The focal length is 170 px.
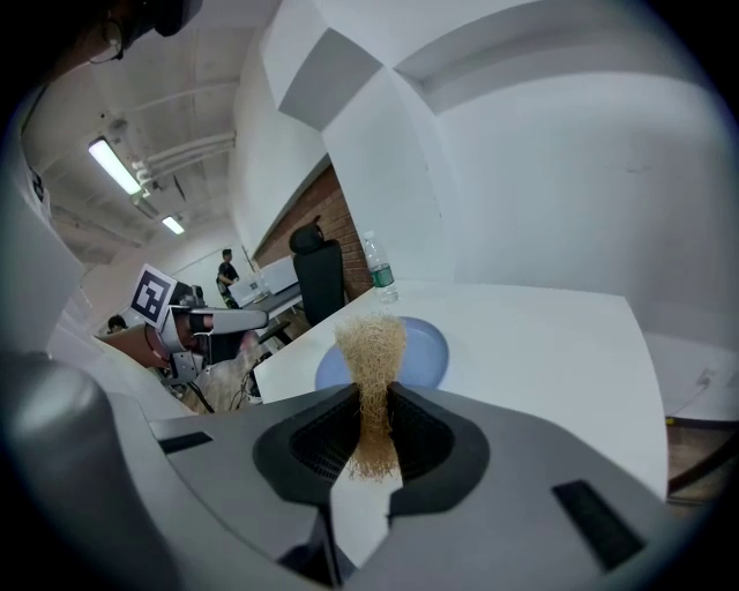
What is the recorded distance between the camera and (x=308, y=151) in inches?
31.04

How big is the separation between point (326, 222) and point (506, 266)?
1198mm

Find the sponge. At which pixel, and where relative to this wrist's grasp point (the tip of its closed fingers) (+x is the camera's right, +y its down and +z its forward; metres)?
[373, 345], offset (0.006, -0.024, -0.005)

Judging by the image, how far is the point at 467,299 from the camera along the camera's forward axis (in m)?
0.420

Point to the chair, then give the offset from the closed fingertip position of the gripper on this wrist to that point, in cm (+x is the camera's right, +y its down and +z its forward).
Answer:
(319, 277), offset (-30.9, -16.3, 84.2)

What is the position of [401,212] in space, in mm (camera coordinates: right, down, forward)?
(86, -283, 549)

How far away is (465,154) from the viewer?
0.446 metres

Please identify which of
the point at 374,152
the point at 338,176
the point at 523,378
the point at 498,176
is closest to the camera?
the point at 523,378

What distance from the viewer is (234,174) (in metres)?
2.020

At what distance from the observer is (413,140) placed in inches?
15.29

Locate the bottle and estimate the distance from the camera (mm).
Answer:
(375, 267), 501 mm

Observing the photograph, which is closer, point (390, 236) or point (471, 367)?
point (471, 367)

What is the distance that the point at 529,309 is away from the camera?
29.7 centimetres

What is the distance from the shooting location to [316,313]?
3.420 feet

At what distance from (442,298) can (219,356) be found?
0.503 m

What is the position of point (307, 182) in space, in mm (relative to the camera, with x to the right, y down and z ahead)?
(-463, -780, 1023)

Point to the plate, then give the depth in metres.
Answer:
(424, 353), 0.310 metres

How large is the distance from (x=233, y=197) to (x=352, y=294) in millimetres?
3520

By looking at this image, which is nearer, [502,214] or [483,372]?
[483,372]

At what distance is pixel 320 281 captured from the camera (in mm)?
947

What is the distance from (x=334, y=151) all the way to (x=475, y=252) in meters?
0.700
